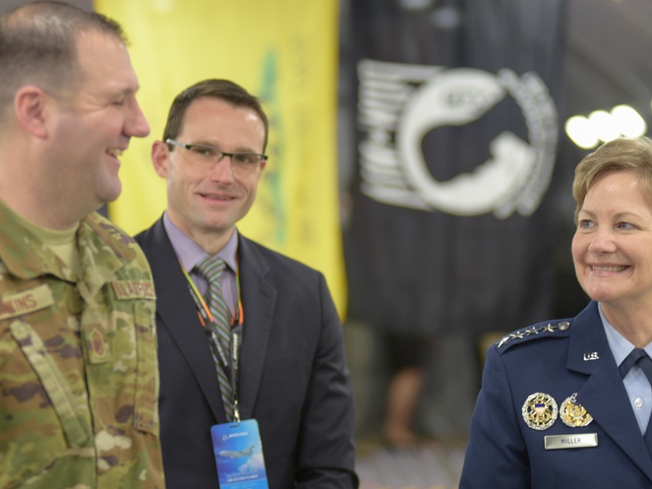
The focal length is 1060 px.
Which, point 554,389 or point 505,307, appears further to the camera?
point 505,307

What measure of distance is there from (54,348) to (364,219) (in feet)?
17.4

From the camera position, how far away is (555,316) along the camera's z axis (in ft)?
39.1

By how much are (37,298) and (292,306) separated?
1065mm

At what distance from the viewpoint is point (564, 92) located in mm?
11032

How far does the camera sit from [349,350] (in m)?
11.5

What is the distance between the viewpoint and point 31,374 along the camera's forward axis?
74.7 inches

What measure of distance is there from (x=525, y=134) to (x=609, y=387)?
4.91 m

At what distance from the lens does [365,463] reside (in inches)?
387

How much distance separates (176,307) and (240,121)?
55 centimetres

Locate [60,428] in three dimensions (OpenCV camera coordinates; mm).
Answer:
(-479, 332, 1916)

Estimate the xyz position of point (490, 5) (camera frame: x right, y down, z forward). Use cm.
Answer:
(111, -161, 721)

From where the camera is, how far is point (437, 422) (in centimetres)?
1166

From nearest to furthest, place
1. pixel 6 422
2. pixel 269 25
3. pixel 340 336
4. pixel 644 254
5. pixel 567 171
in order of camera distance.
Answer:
pixel 6 422
pixel 644 254
pixel 340 336
pixel 269 25
pixel 567 171

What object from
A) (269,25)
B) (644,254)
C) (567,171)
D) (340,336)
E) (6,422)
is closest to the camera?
(6,422)

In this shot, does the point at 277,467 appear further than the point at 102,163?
Yes

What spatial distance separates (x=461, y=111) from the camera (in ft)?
23.7

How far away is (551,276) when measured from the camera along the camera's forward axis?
7279 mm

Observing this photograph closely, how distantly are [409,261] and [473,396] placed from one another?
16.6ft

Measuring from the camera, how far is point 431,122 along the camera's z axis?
7148 millimetres

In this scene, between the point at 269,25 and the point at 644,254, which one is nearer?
the point at 644,254

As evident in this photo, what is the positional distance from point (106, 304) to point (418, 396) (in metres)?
9.76

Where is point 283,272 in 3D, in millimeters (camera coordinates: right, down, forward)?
(-118, 77, 2982)
